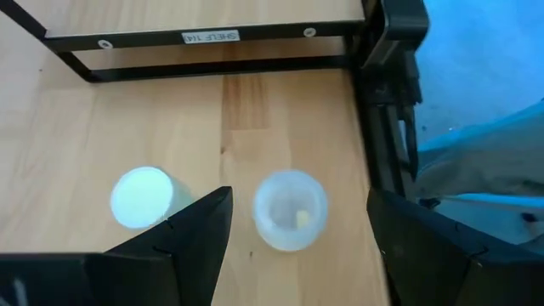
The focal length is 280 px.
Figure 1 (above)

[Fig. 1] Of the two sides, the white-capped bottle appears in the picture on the left.
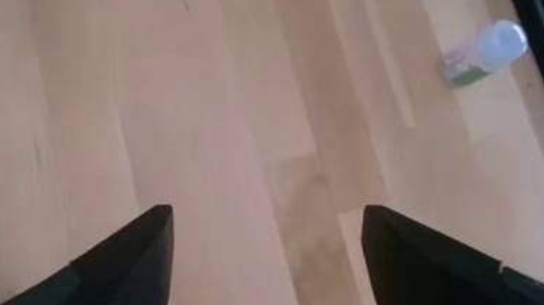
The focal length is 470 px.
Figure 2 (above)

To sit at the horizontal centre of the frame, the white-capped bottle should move left.
